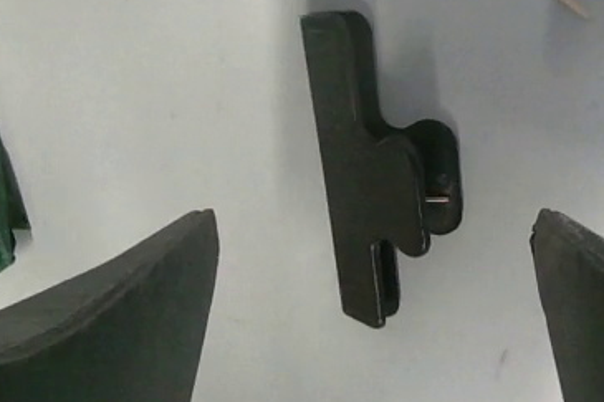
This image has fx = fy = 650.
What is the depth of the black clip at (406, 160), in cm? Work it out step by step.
Physical span ≈ 4.2 cm
Edges: (325, 173), (459, 153)
Span in the image = sqrt((459 - 325)^2 + (173 - 153)^2) = 135 px
Depth = focal length * physical span / span in the image = 650 * 4.2 / 135 = 20.2 cm
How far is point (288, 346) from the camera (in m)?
0.24
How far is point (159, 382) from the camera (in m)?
0.11
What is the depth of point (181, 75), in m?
0.22
